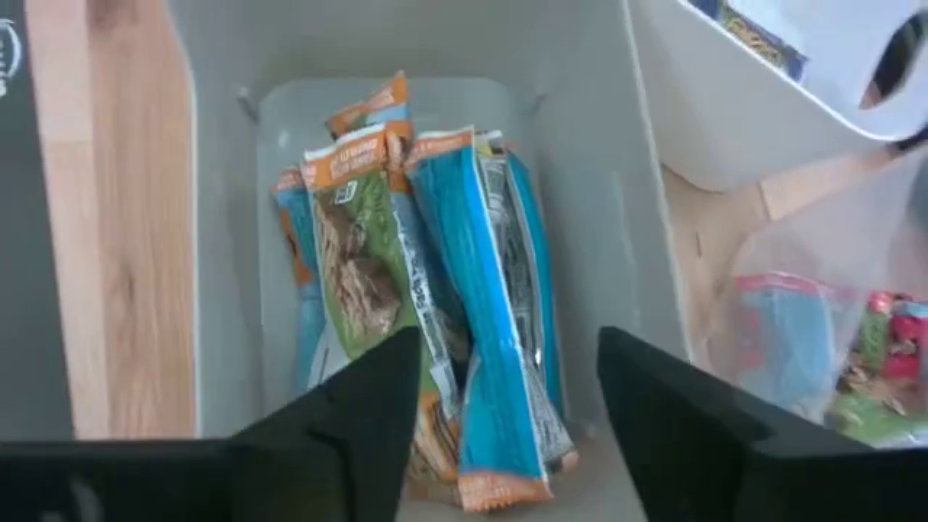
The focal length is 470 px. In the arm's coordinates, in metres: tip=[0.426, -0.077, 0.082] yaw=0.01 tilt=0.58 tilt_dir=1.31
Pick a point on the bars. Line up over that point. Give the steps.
Bars: at (486, 292)
Spot straight below the gripper: (468, 348)
Error right in the image ≈ 0.004 m
Error up in the image ≈ 0.018 m
Image right, in the arm's axes = (cos(yaw), sin(yaw)) = (cos(0.01), sin(0.01)) = (1.000, 0.010)
Image up, in the arm's axes = (-sin(yaw), cos(yaw)) = (-0.010, 1.000)
Move = error right * image right + error up * image up = 0.004 * (1.000, 0.010) + 0.018 * (-0.010, 1.000) = (0.004, 0.018) m
Target = tip + move = (0.426, -0.077) + (0.004, 0.018) = (0.430, -0.059) m
Distance to move = sqrt(0.004^2 + 0.018^2) = 0.018 m
Already lined up (within 0.02 m)? 0.018 < 0.02, so yes
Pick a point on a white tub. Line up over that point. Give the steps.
White tub: at (754, 102)
Spot straight below the gripper: (468, 348)
Error right in the image ≈ 0.106 m
Error up in the image ≈ 0.091 m
Image right, in the arm's axes = (cos(yaw), sin(yaw)) = (cos(0.01), sin(0.01)) = (1.000, 0.010)
Image up, in the arm's axes = (-sin(yaw), cos(yaw)) = (-0.010, 1.000)
Move = error right * image right + error up * image up = 0.106 * (1.000, 0.010) + 0.091 * (-0.010, 1.000) = (0.105, 0.092) m
Target = tip + move = (0.426, -0.077) + (0.105, 0.092) = (0.531, 0.015) m
Distance to move = sqrt(0.105^2 + 0.092^2) = 0.140 m
Already lined up (within 0.02 m)? 0.140 >= 0.02, so no
